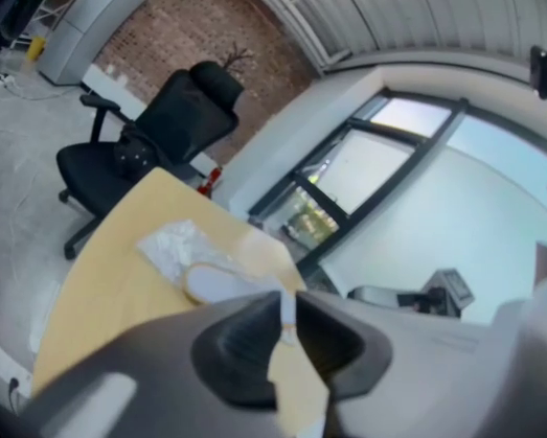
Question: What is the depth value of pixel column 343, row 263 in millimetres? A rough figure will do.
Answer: 919

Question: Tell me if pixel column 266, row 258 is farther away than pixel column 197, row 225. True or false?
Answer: True.

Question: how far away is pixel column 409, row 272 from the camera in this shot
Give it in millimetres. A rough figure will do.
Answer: 657

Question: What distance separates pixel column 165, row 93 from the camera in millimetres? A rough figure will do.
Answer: 650

